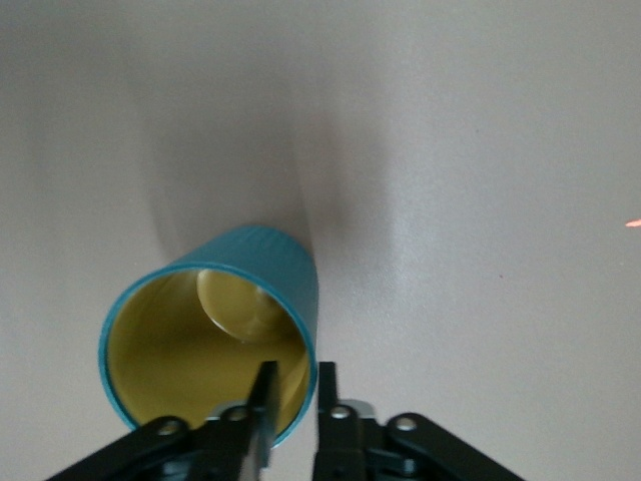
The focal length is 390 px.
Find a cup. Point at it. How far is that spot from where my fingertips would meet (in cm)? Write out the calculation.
Where the fingertips would meet: at (297, 383), depth ≈ 16.4 cm
Cup: at (187, 336), depth ≈ 19.7 cm
Forward = object depth − fingertip depth = 19.7 − 16.4 = 3.3 cm
Right of the fingertips ≈ -5.8 cm
Down from the fingertips ≈ -1.2 cm
Total distance = √(forward² + right² + down²) = √(3.3² + (-5.8)² + (-1.2)²) = 6.8 cm
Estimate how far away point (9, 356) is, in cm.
25.1
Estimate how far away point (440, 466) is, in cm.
9.2
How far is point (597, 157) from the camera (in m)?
0.21
